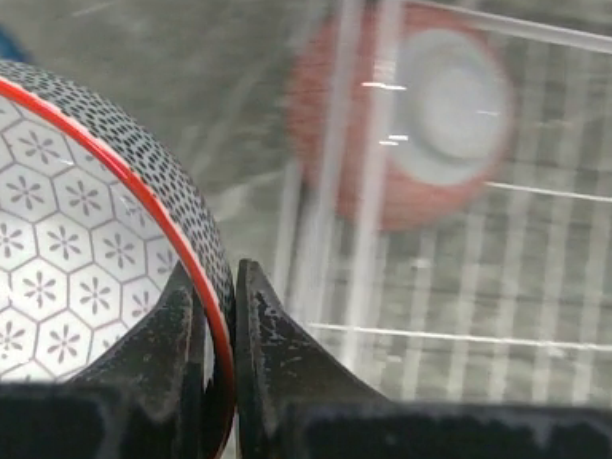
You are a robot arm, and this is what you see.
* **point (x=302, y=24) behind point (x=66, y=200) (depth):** 20.2 cm
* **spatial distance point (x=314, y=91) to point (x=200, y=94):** 9.0 cm
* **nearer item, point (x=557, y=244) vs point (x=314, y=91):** point (x=314, y=91)
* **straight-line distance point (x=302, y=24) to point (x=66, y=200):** 23.9 cm
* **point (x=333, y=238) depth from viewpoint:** 37.4 cm
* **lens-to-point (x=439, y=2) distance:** 38.6 cm
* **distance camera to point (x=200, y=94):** 34.6 cm
